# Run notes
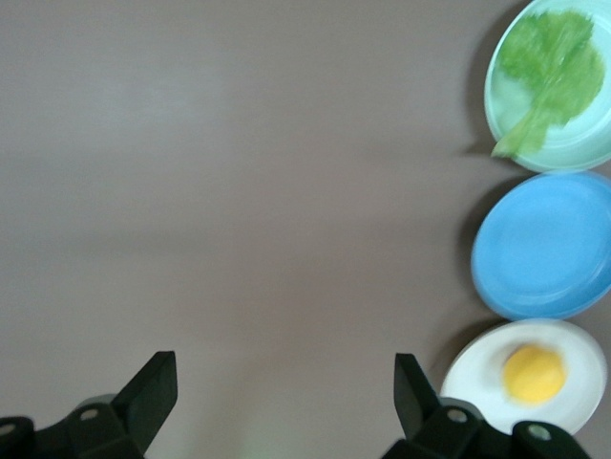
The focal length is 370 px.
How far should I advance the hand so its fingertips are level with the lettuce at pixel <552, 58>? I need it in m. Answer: The fingertips would draw level with the lettuce at pixel <552, 58> after a forward move of 0.254 metres.
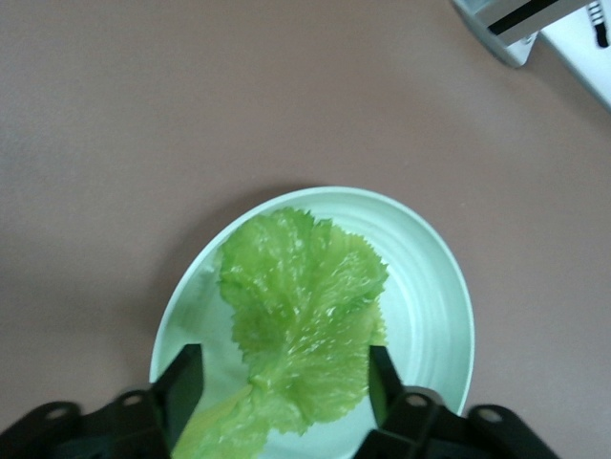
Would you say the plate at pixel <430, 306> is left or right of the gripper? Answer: Aligning the TCP with the plate at pixel <430, 306> requires a shift to the right.
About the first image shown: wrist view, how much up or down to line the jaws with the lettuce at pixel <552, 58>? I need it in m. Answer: The vertical component of the lettuce at pixel <552, 58>'s offset from the gripper axis, in the wrist image, is 0.230 metres up.
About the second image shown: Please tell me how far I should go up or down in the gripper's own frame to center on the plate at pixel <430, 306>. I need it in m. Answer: To line the gripper up with the plate at pixel <430, 306> in its own frame, it must move 0.008 metres up.
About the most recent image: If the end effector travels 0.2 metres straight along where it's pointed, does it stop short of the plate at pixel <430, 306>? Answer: no
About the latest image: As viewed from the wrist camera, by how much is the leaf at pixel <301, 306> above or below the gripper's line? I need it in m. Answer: In the gripper frame, the vertical correction needed to align with the leaf at pixel <301, 306> is 0.020 metres up.
